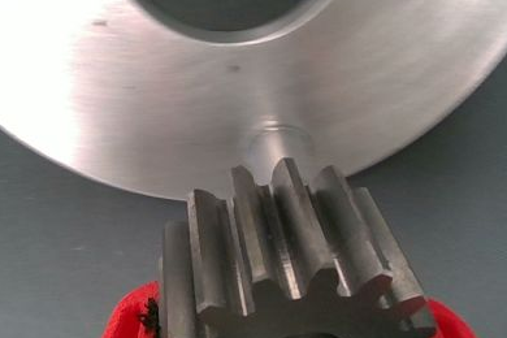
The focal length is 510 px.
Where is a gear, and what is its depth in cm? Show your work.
Position in the image: (294, 306)
Edge pixels: (162, 332), (404, 259)
Size in the image = √((404 − 162)² + (332 − 259)²) = 253 px
True size ≈ 3.6 cm
Depth = focal length × true size / size in the image = 510 × 3.6 / 253 = 7.3 cm
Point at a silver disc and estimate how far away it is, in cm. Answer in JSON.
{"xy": [150, 104], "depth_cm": 11.3}
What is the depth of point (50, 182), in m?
0.132
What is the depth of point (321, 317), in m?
0.071
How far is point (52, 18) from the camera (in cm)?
10.0
